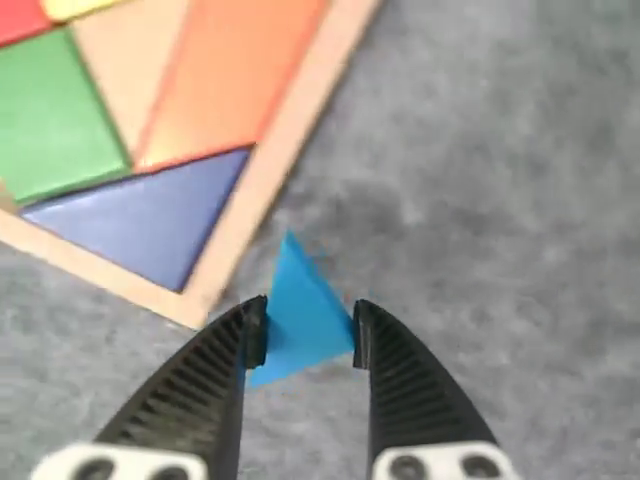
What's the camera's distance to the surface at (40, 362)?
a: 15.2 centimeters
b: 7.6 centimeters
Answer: a
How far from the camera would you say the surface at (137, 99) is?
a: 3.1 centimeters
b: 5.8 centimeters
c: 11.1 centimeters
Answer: c
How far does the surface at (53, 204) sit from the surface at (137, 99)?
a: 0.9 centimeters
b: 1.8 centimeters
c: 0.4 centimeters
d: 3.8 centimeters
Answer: d
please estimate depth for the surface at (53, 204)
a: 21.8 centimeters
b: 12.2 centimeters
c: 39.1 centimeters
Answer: b
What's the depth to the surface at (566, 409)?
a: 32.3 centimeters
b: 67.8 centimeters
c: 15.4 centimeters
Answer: c
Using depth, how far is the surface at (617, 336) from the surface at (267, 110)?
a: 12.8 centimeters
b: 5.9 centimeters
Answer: a
